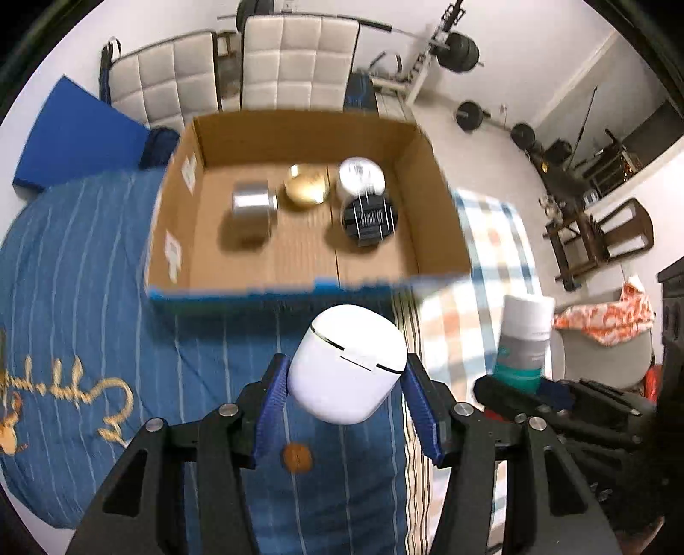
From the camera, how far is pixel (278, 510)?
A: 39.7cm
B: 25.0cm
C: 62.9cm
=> B: 25.0cm
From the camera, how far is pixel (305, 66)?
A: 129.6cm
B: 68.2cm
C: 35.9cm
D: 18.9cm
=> B: 68.2cm
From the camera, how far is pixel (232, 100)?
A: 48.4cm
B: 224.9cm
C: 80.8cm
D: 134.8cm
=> D: 134.8cm
